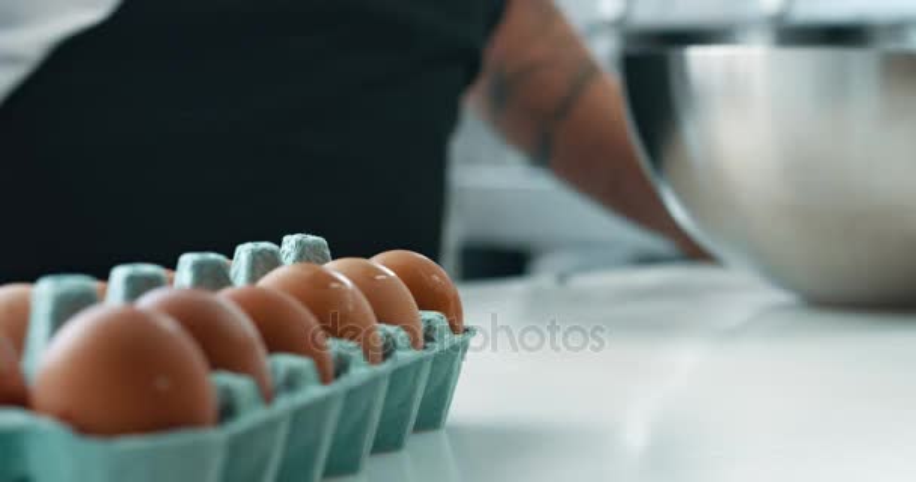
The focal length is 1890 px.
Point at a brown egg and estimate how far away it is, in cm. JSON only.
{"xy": [124, 374], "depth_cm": 47.9}
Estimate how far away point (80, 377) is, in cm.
47.9
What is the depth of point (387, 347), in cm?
58.8
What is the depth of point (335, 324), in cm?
56.9
